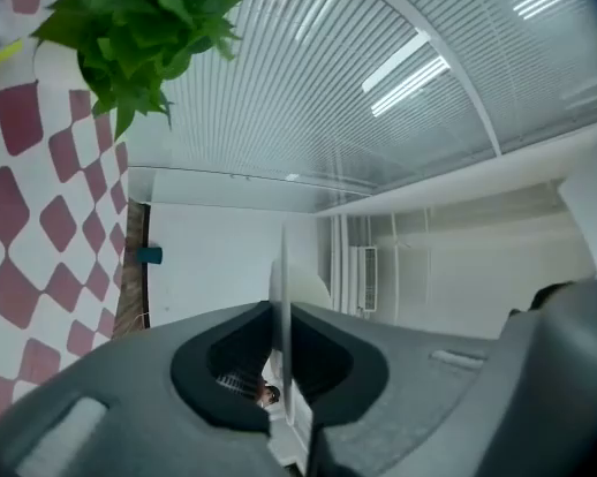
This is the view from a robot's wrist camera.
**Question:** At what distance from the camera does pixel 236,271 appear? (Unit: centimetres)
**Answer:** about 234.5 centimetres

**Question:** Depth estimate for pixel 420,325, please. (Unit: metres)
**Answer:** about 2.002 metres

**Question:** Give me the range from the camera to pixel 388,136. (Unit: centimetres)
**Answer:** about 66.4 centimetres

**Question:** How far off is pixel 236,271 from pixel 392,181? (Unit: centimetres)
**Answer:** about 215.0 centimetres

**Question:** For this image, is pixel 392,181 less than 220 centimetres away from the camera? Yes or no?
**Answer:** yes

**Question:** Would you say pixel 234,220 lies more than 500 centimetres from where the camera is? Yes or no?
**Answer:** no

